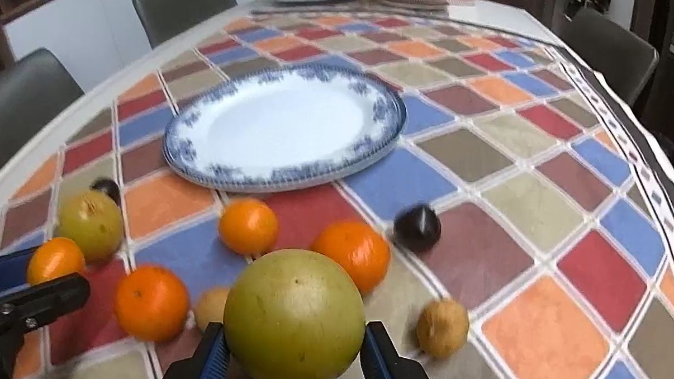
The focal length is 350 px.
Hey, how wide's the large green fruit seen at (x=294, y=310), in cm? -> 4.5 cm
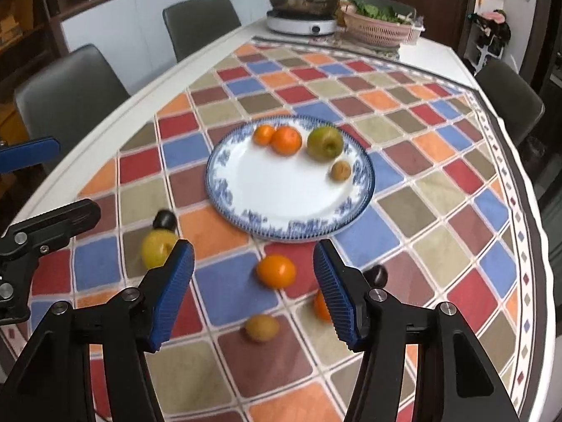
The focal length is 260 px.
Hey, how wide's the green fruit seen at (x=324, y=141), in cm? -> 4.8 cm
